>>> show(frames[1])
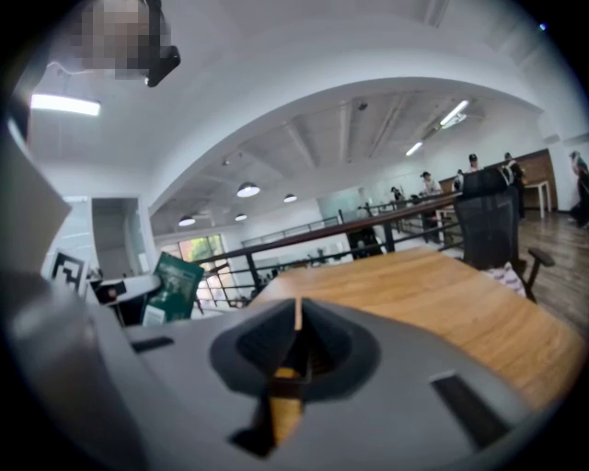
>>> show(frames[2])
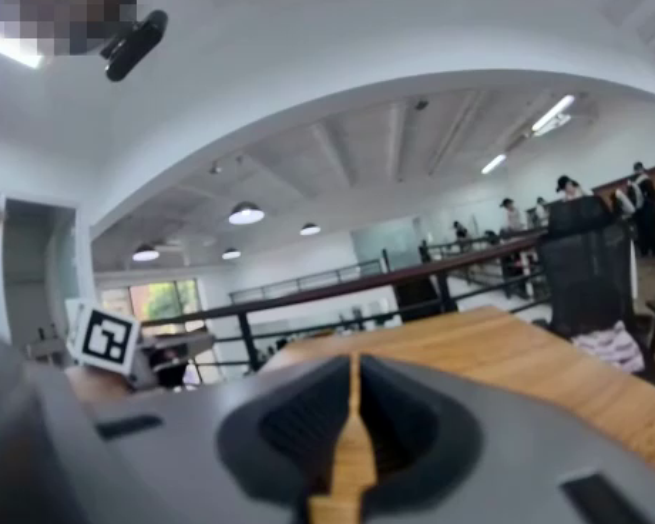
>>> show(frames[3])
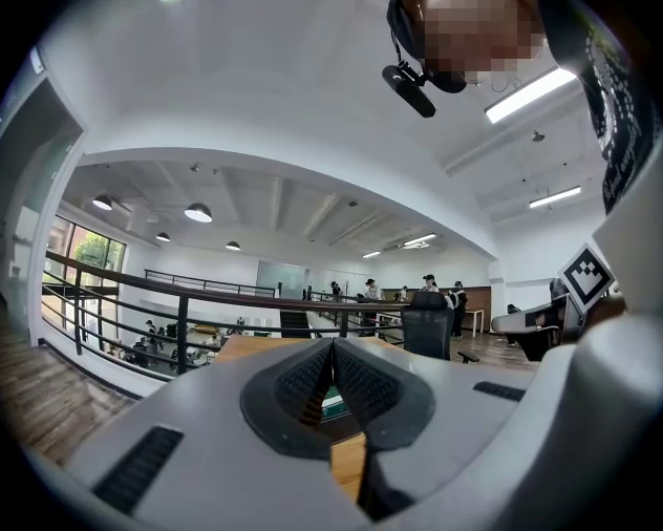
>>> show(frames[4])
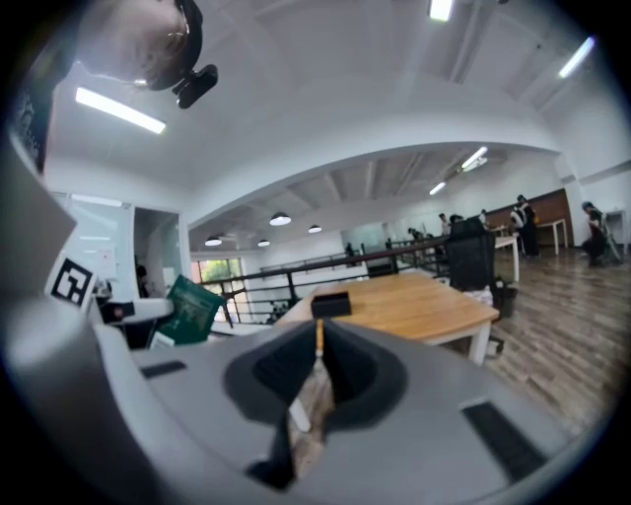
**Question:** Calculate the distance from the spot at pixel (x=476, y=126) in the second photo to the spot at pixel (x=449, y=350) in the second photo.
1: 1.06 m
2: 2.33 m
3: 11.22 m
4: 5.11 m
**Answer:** 4

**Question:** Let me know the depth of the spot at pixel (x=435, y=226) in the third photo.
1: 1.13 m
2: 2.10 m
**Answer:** 2

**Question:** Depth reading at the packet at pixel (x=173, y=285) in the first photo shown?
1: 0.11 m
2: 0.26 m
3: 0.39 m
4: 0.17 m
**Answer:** 4

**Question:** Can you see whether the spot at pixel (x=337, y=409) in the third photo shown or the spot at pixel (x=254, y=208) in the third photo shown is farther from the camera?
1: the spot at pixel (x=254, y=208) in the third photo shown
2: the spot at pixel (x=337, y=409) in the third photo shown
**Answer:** 1

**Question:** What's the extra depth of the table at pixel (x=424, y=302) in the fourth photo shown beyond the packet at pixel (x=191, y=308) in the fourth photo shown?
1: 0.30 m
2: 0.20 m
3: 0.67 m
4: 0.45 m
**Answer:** 4

